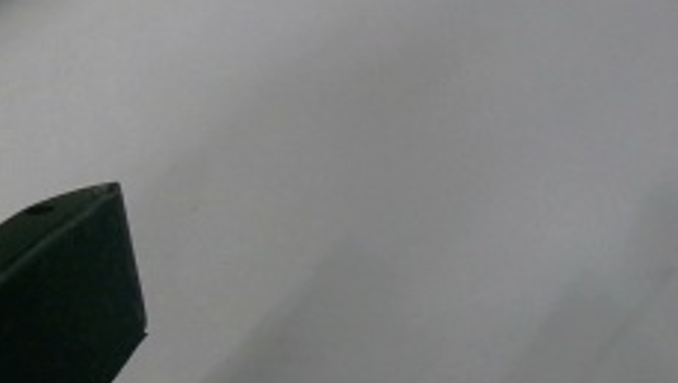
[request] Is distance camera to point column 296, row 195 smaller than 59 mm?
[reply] no
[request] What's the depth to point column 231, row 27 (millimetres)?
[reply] 159 mm
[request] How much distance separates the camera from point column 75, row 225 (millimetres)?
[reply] 81 mm
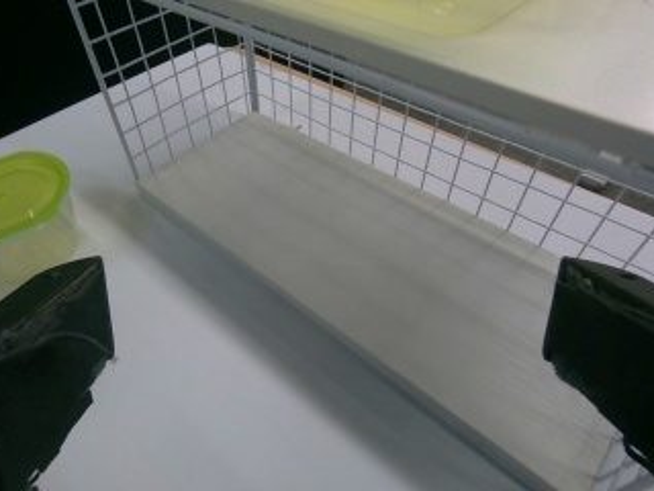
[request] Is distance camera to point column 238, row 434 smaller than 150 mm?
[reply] no
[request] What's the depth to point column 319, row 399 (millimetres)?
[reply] 276 mm
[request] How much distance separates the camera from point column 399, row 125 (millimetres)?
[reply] 479 mm
